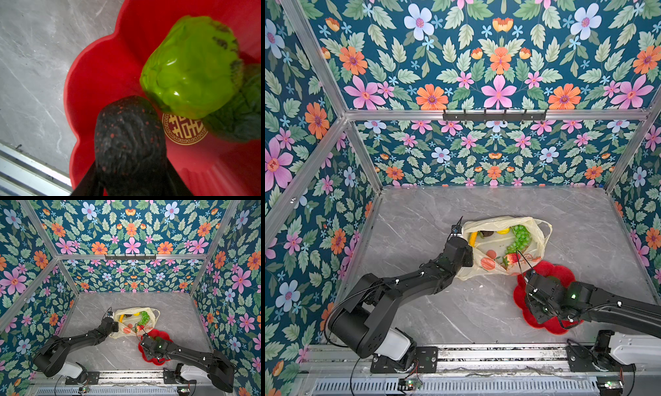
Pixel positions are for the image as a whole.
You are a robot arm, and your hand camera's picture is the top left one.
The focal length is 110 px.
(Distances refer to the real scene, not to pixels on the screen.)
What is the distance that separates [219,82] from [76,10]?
159 mm

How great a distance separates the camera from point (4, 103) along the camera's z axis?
0.15m

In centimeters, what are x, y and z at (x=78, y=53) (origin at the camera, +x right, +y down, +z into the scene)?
(-6.5, -5.2, 13.5)

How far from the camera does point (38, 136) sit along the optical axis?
15.5cm

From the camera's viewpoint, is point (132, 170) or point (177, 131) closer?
point (132, 170)

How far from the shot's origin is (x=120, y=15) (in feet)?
0.26

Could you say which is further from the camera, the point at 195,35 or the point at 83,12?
the point at 83,12

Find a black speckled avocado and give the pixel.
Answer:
(129,136)

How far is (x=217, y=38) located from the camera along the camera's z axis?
0.201 ft

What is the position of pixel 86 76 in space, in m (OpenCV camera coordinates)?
(-0.038, -0.018, 0.096)

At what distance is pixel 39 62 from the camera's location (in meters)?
0.14

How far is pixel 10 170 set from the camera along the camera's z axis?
163mm

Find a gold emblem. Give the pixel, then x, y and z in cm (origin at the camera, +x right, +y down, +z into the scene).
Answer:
(185, 134), at (7.0, 4.3, 14.1)

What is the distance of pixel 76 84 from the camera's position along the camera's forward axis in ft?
0.30

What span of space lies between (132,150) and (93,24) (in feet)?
0.45

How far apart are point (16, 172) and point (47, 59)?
16.2cm

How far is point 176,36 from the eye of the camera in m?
0.07

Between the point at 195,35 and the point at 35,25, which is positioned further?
the point at 35,25

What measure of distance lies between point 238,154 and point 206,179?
0.05 meters
